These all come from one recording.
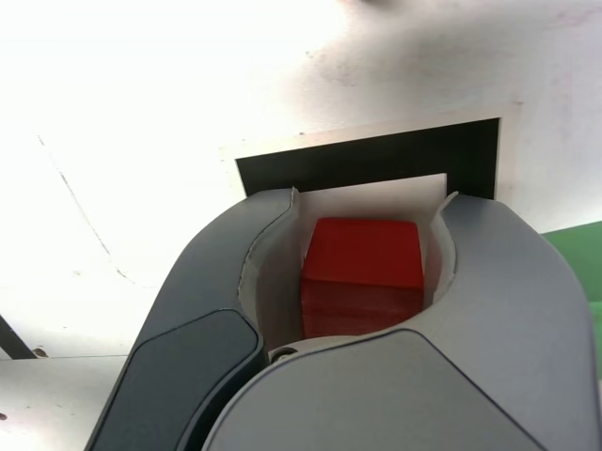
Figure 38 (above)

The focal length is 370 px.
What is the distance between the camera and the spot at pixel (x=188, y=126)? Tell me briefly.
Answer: Maybe 14.1 centimeters.
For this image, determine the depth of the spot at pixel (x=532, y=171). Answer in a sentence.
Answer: I'd estimate 13.5 centimeters.
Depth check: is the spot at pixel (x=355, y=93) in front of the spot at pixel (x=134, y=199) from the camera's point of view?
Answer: yes
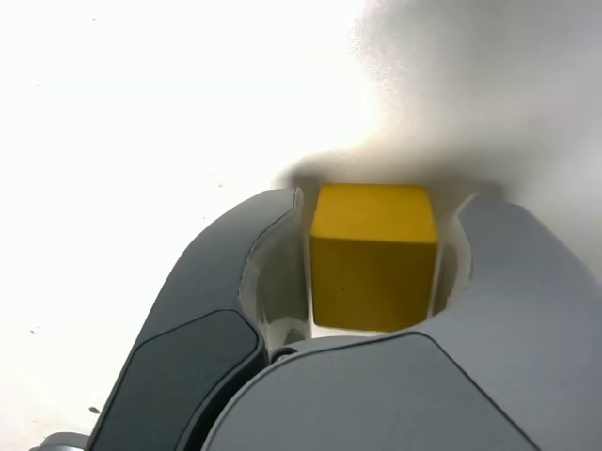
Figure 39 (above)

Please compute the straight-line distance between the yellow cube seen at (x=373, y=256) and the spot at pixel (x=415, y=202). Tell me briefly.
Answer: Somewhere around 3.0 centimeters.
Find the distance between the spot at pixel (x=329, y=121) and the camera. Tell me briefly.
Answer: Approximately 13.7 centimeters.
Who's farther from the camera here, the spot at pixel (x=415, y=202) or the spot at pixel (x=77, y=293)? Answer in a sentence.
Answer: My answer is the spot at pixel (x=77, y=293).
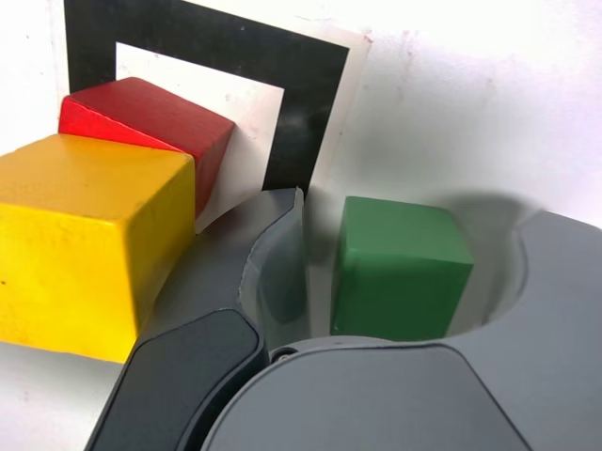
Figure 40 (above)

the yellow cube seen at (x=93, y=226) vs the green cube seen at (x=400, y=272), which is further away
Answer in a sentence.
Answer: My answer is the green cube.
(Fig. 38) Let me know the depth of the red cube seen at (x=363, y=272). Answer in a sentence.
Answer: That's 12.1 centimeters.
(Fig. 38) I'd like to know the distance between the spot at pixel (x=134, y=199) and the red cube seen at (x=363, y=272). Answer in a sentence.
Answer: That's roughly 10.6 centimeters.
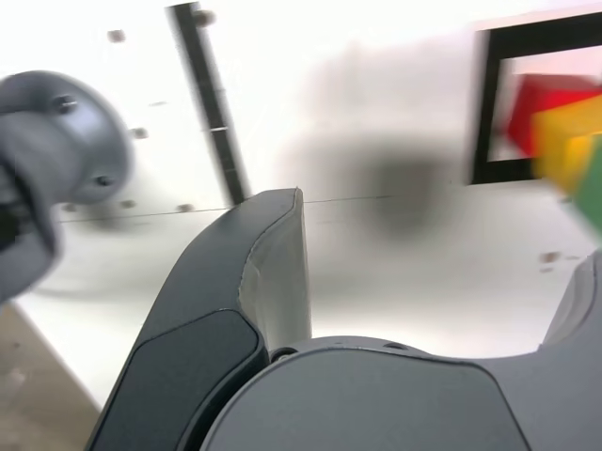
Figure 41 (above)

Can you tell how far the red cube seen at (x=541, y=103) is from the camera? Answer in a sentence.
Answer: That's 20.4 centimeters.
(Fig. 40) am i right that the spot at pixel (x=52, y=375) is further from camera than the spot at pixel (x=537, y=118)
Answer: yes
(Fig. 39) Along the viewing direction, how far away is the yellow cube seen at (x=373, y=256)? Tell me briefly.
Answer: 11.4 centimeters, roughly.
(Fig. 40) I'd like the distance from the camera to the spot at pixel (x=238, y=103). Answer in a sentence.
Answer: It's 13.5 centimeters away.
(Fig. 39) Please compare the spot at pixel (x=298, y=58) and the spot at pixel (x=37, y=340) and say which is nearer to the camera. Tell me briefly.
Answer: The spot at pixel (x=298, y=58), I think.
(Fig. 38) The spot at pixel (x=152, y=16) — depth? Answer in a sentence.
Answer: Its depth is about 12.2 centimeters.
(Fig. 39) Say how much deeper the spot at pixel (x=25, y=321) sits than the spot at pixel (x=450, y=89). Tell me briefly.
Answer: About 11.6 centimeters.
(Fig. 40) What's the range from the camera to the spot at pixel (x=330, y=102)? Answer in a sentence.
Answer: That's 13.2 centimeters.
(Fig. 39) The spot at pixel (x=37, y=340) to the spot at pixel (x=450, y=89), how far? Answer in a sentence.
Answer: That's roughly 29.0 centimeters.
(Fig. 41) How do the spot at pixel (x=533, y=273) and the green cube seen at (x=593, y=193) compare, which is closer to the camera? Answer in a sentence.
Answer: The green cube seen at (x=593, y=193) is the nearer one.
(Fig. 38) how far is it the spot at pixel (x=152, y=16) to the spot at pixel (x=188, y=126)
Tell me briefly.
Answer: 3.8 centimeters or so.
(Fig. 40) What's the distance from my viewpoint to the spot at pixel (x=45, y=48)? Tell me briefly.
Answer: Estimated at 13.1 centimeters.
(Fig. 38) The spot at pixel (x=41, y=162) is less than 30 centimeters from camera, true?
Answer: yes
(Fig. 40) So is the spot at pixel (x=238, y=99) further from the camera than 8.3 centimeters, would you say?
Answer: yes
